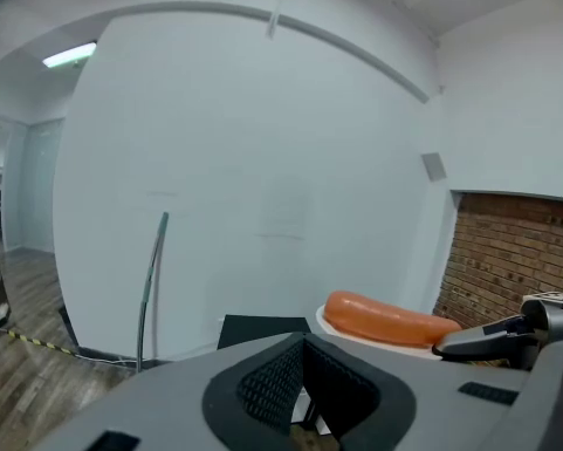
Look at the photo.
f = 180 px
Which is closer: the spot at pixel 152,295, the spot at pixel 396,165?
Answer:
spot at pixel 152,295
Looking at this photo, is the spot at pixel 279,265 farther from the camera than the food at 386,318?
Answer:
Yes.
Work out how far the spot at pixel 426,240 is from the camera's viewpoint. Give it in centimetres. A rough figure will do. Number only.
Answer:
107
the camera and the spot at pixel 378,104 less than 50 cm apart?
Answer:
No.
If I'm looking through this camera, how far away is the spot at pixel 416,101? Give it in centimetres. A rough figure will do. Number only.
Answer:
100
